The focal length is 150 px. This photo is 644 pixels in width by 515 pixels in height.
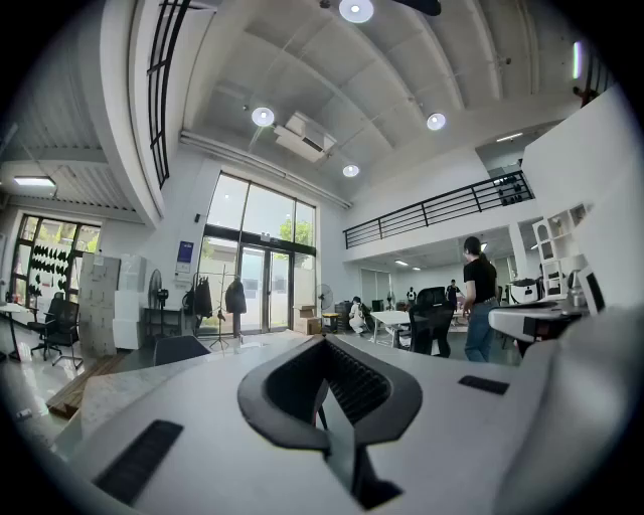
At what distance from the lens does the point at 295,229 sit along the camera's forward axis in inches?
202.78

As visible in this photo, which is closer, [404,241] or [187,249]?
[187,249]

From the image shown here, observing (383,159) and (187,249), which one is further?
(383,159)

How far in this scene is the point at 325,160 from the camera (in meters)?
5.206

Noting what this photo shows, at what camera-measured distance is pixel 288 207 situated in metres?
5.126

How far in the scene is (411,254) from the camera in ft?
16.637

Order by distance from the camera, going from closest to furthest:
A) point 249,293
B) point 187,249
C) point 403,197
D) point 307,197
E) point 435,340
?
point 435,340 → point 187,249 → point 249,293 → point 403,197 → point 307,197

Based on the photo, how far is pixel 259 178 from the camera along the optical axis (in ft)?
13.846

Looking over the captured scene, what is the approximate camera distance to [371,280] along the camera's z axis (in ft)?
24.161

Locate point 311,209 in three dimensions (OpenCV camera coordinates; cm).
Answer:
(-43.1, -205.3, 586.6)

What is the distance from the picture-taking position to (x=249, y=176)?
161.04 inches

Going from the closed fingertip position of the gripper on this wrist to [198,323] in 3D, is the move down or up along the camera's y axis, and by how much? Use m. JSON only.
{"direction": "down", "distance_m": 1.259}

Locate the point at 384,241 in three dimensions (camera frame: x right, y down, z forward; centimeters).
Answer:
(209.7, -64.3, 485.4)

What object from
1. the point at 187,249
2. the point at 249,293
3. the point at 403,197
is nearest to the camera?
the point at 187,249

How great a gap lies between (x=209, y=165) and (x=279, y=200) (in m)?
2.416

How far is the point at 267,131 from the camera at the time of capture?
3678 millimetres

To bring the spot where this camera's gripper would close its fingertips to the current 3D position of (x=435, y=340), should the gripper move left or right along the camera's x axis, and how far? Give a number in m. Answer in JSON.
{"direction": "right", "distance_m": 1.123}

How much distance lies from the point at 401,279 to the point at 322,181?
6649 millimetres

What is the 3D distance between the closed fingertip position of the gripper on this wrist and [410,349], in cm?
175.1

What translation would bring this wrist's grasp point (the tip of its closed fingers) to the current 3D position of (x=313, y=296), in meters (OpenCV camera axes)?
(-0.313, 1.169, 5.065)

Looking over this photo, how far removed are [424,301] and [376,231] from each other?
4.280 metres

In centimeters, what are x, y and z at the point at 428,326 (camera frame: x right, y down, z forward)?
(103.5, 64.0, 124.5)

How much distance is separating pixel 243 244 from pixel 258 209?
1.252 m

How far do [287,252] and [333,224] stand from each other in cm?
237.3

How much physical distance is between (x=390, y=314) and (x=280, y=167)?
500.1cm

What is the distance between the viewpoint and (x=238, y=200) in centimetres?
395.0
